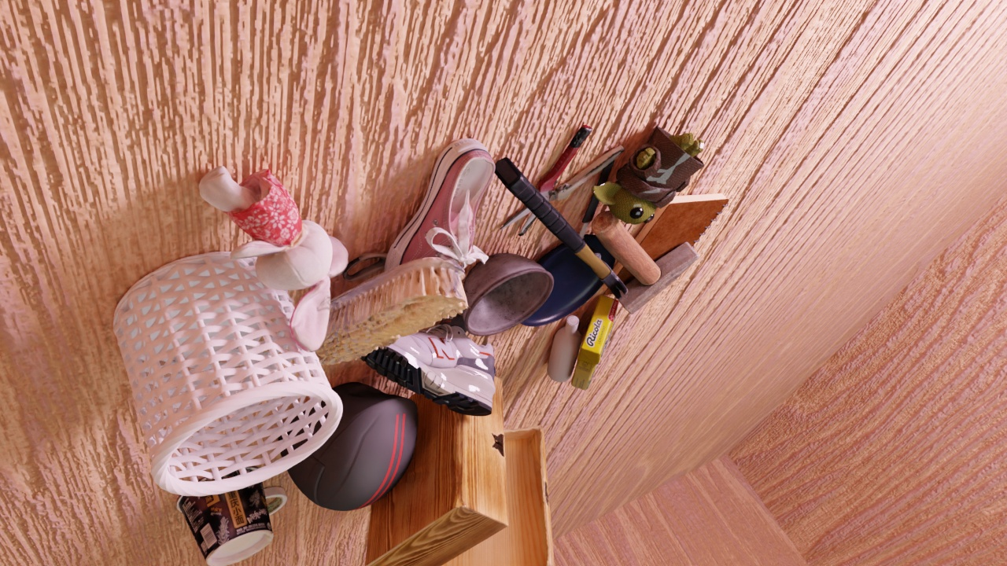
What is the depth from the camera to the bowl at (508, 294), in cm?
104.8
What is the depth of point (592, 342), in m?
1.35
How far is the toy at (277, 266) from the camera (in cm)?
72.0
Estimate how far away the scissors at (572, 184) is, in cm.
96.4
